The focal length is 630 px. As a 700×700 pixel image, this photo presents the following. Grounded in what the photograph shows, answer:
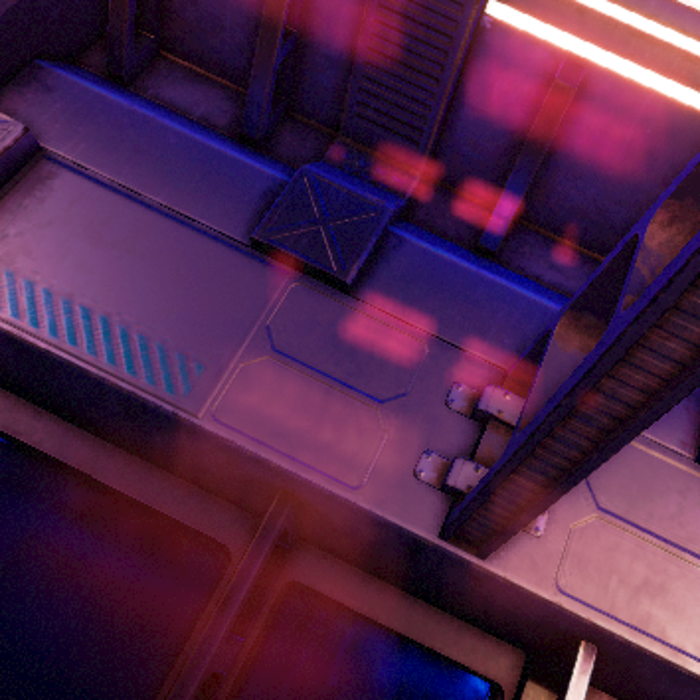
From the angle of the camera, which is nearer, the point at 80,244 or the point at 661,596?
the point at 661,596

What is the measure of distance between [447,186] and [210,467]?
1.51 m

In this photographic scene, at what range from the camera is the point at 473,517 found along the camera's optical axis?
6.49 ft

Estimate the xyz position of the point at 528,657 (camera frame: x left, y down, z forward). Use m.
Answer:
(-0.71, 1.16, 2.55)

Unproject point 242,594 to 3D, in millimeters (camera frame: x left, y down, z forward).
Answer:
(323, 768, 2271)

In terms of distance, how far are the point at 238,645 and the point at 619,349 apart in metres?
1.96

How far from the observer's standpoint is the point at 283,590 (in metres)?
2.73

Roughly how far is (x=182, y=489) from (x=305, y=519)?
56 centimetres

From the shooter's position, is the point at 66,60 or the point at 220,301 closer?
the point at 220,301

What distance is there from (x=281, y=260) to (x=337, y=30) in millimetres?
978

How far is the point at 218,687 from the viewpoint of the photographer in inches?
98.1

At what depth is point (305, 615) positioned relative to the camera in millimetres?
2788

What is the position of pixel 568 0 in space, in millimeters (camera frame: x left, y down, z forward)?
(-774, -1241, 2008)

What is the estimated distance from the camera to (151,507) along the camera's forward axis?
281 cm

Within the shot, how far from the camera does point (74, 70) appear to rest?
2806 millimetres

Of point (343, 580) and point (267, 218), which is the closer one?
point (267, 218)

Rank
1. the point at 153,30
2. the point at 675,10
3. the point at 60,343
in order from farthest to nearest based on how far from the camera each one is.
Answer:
the point at 153,30 → the point at 60,343 → the point at 675,10

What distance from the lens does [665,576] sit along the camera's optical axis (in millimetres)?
2154

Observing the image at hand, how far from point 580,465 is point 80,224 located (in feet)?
6.60

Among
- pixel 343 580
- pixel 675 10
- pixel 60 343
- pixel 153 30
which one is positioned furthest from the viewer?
pixel 153 30

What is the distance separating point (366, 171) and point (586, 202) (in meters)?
0.96

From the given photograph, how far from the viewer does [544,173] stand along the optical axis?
2505 millimetres

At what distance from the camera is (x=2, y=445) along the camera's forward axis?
9.77 ft
